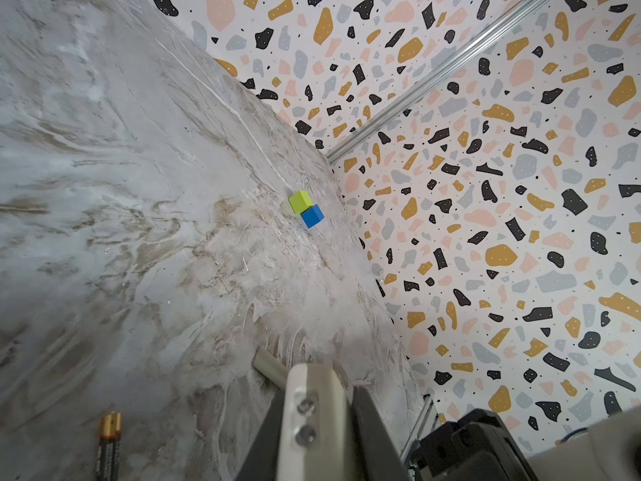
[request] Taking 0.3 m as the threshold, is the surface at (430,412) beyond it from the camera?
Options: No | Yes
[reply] Yes
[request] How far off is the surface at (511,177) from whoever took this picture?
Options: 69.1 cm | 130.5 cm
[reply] 69.1 cm
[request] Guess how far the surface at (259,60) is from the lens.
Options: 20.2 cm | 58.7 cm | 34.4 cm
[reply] 58.7 cm
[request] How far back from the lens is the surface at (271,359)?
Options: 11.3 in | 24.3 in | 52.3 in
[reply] 11.3 in
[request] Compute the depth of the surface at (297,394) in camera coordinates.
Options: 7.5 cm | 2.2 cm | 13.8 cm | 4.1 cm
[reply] 7.5 cm
